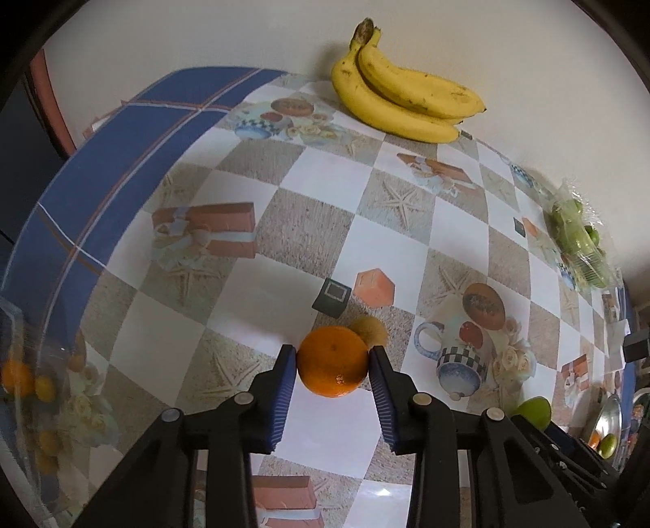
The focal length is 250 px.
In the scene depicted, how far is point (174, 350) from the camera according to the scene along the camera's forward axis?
14.1cm

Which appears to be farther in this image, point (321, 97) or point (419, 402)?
point (321, 97)

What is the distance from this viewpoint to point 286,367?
0.307 ft

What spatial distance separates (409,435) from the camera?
6.0cm

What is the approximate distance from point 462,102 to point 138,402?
17.10 inches

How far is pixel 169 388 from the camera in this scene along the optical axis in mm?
132

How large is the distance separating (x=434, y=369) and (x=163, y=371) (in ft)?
0.625

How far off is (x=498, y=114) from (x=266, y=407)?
44.1cm

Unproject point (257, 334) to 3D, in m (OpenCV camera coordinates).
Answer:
(-0.046, 0.031, 0.155)

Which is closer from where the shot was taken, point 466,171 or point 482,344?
point 482,344

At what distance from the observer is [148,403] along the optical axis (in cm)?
12.4

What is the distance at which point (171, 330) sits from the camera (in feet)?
0.476

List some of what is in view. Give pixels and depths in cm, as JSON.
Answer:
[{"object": "round orange mandarin", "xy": [333, 362], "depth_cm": 10.7}, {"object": "checkered counter", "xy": [264, 293], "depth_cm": 16.5}]

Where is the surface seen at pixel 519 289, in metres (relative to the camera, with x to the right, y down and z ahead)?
(0.194, 0.003, 0.201)

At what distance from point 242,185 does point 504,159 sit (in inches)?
15.26

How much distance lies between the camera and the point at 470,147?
277 mm

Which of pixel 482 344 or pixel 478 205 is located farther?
pixel 478 205

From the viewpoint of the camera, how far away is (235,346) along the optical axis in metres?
0.150
